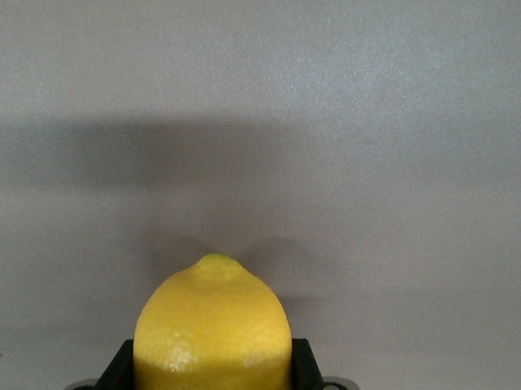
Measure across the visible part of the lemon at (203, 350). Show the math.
Actual size ≈ 5.8 cm
Endpoints: (134, 350), (290, 350)
Apparent size = 290 − 134 = 156 px
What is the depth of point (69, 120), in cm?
16.5
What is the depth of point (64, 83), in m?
0.160
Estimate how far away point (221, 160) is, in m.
0.167
